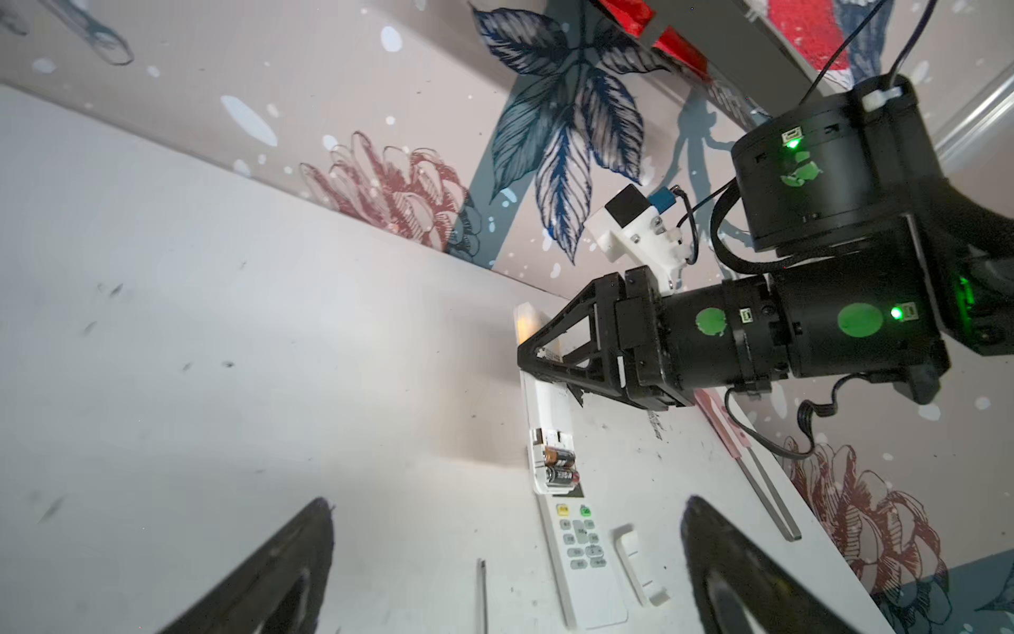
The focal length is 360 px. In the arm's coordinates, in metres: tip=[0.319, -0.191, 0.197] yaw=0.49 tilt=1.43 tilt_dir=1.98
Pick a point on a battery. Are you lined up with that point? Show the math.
Battery: at (557, 476)
Spot straight below the gripper: below the picture
Gap right in the picture ≈ 0.091 m
Gap up in the picture ≈ 0.082 m
Picture right, in the arm's axes = (cos(yaw), sin(yaw)) = (cos(0.49), sin(0.49)) = (0.882, 0.471)
Picture up, in the arm's axes = (-sin(yaw), cos(yaw)) = (-0.471, 0.882)
Move = gap right × picture right + gap up × picture up = 0.091 × (0.882, 0.471) + 0.082 × (-0.471, 0.882) = (0.042, 0.115) m
Target = tip + move = (0.319, -0.191) + (0.042, 0.115) = (0.361, -0.076) m
Distance to move = √(0.042² + 0.115²) = 0.122 m
Lined up (within 0.02 m)? 0.122 ≥ 0.02, so no
